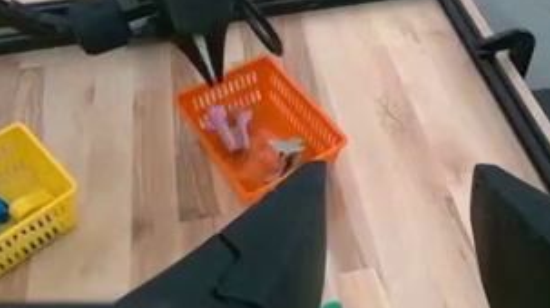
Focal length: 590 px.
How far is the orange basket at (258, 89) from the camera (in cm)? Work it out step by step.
Real size ≈ 11.8 cm
Edge pixels: (210, 155), (305, 94)
Apparent size = √((305 − 210)² + (155 − 94)²) = 113 px
Depth = focal length × real size ÷ apparent size = 590 × 11.8 ÷ 113 = 61.6 cm
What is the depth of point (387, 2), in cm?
80.4
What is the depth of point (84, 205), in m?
0.569
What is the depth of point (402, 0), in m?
0.808
